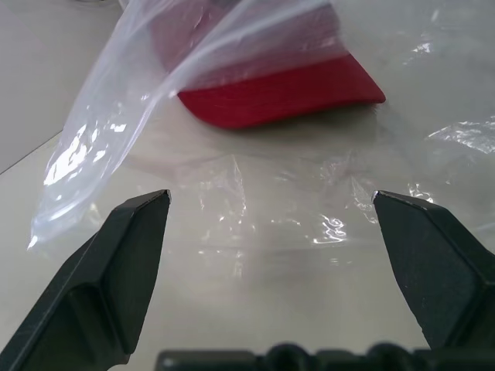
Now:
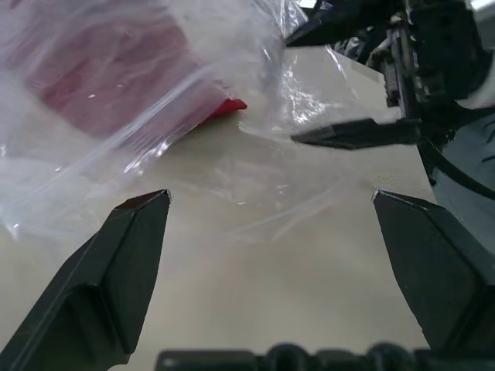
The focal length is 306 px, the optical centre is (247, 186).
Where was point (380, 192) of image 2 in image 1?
on the gripper
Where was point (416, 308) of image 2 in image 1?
on the gripper
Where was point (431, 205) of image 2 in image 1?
on the gripper
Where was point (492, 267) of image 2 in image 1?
on the gripper
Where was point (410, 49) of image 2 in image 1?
out of view
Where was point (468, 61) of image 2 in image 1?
out of view
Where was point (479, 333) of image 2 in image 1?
on the gripper
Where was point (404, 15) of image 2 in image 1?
out of view
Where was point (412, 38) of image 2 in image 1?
out of view
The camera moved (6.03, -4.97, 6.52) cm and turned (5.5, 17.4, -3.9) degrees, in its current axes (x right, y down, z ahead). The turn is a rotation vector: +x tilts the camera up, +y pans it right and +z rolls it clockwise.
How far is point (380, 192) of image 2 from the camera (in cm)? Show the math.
Same point in image 1: it moves with the camera, so can't triangulate
Depth by eye ≈ 10.2 cm
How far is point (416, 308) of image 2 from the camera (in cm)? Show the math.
Same point in image 1: it moves with the camera, so can't triangulate
Depth by eye ≈ 7.7 cm
